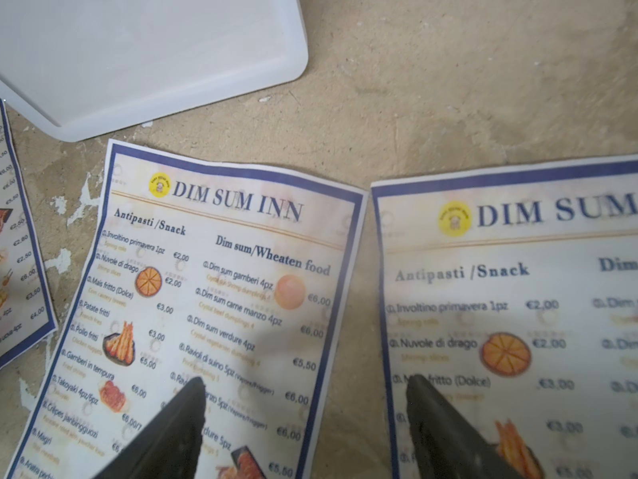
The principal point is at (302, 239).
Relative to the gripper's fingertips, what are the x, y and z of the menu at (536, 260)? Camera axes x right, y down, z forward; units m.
[0.086, -0.043, 0.005]

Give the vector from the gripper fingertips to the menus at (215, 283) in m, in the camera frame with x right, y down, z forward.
[-0.044, -0.031, 0.035]

